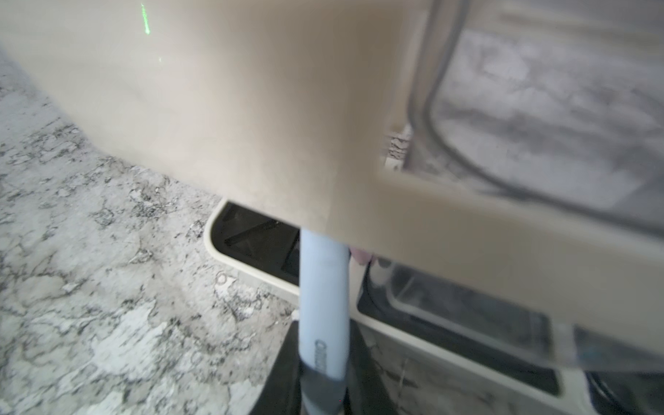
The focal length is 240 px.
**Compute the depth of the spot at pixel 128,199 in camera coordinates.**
14.7 cm

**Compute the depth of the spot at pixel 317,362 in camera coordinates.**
7.2 cm

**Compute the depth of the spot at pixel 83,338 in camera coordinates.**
10.8 cm

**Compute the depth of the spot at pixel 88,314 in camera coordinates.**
11.3 cm

